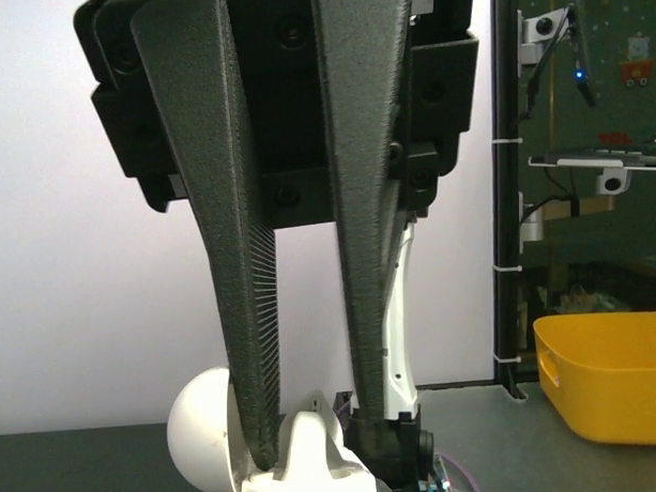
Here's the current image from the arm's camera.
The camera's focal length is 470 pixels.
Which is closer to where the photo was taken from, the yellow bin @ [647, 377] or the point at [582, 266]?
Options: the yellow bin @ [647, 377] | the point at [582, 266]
the yellow bin @ [647, 377]

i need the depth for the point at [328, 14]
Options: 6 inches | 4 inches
4 inches

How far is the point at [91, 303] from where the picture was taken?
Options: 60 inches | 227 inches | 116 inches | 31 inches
31 inches

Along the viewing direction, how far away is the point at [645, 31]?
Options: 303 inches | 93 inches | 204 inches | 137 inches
93 inches

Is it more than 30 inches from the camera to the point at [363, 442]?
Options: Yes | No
No

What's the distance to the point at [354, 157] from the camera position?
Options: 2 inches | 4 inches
4 inches

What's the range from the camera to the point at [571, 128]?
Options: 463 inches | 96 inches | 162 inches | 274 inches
96 inches

